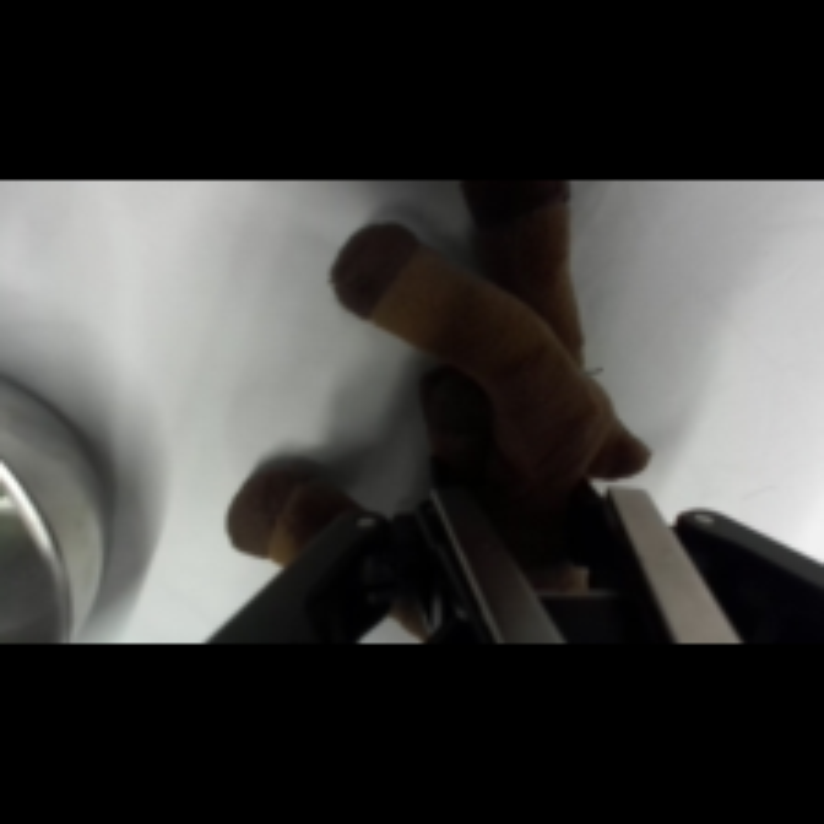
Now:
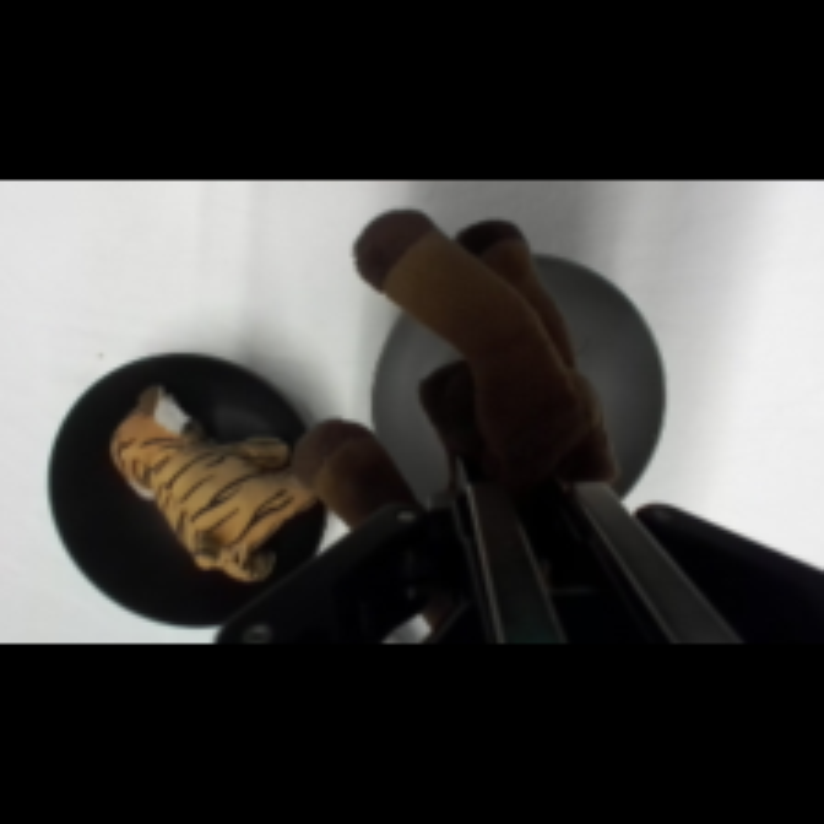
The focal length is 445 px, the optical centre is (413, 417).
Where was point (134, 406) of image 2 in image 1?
out of view
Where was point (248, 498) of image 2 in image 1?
out of view
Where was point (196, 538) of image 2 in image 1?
out of view
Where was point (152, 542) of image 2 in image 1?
out of view
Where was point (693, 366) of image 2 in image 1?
out of view
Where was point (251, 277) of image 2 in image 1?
out of view
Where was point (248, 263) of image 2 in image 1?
out of view
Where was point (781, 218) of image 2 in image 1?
out of view
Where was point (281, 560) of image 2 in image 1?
out of view
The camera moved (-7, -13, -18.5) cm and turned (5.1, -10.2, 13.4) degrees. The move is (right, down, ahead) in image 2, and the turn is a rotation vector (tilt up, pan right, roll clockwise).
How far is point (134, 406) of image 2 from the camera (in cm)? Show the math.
Match in image 1: out of view, so can't triangulate
Depth by eye ≈ 29.9 cm
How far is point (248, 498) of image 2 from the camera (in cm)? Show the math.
Match in image 1: out of view, so can't triangulate
Depth by eye ≈ 26.6 cm
